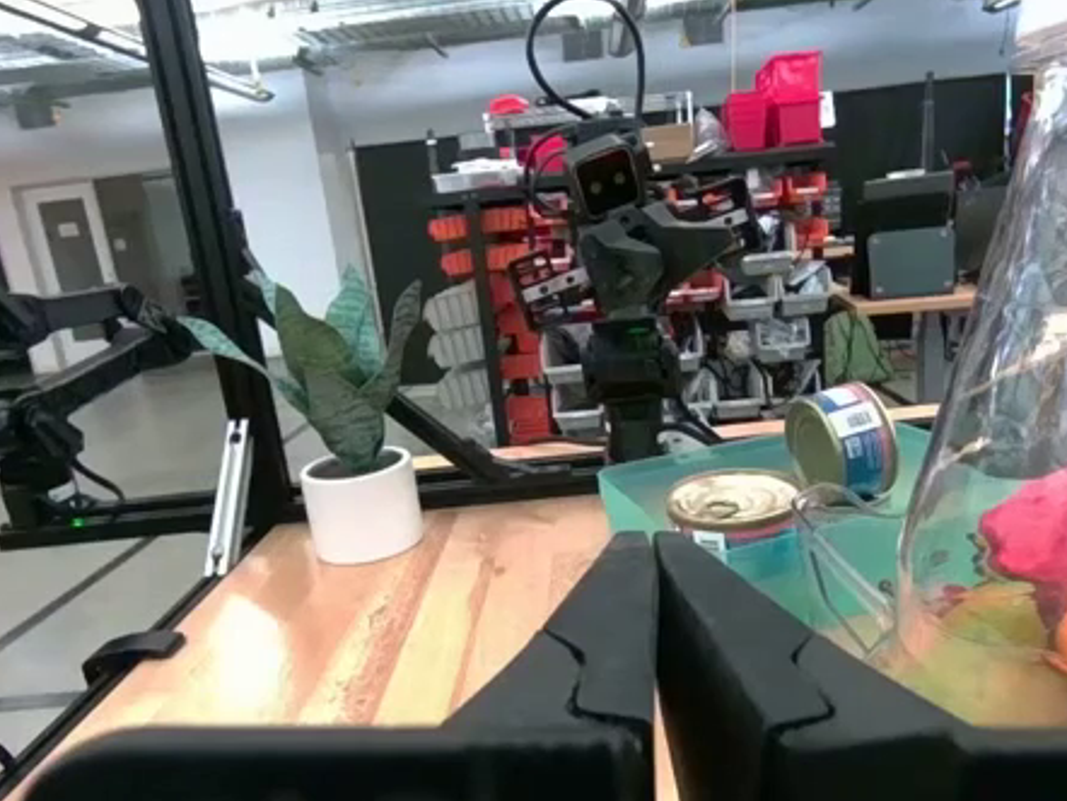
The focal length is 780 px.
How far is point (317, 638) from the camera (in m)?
0.527
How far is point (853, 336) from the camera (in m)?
2.450
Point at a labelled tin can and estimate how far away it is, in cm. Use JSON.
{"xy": [843, 447], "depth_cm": 49.5}
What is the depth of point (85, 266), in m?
4.651
